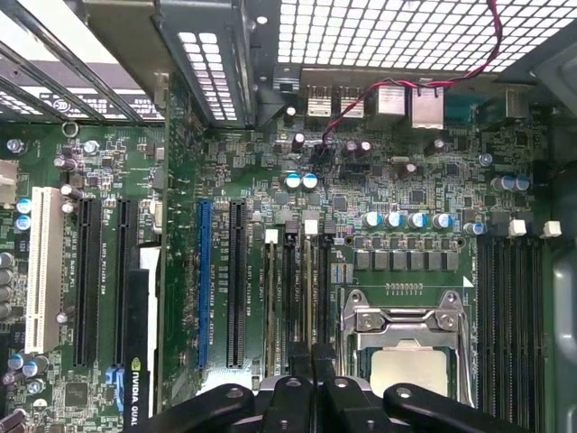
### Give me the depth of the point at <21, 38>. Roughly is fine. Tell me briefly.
The point at <21, 38> appears at a camera distance of 12 cm.

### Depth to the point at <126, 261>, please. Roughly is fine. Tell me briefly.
The point at <126, 261> lies at roughly 20 cm from the camera.

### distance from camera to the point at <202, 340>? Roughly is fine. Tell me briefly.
The point at <202, 340> sits 19 cm from the camera.

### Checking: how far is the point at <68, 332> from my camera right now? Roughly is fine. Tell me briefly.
The point at <68, 332> has a depth from the camera of 19 cm.

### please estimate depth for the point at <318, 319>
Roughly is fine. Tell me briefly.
Seen from the camera, the point at <318, 319> lies at a depth of 20 cm.

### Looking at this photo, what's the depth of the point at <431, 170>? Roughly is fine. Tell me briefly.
The point at <431, 170> is at a depth of 21 cm.

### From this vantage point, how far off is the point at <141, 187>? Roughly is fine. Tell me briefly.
The camera is separated from the point at <141, 187> by 20 cm.

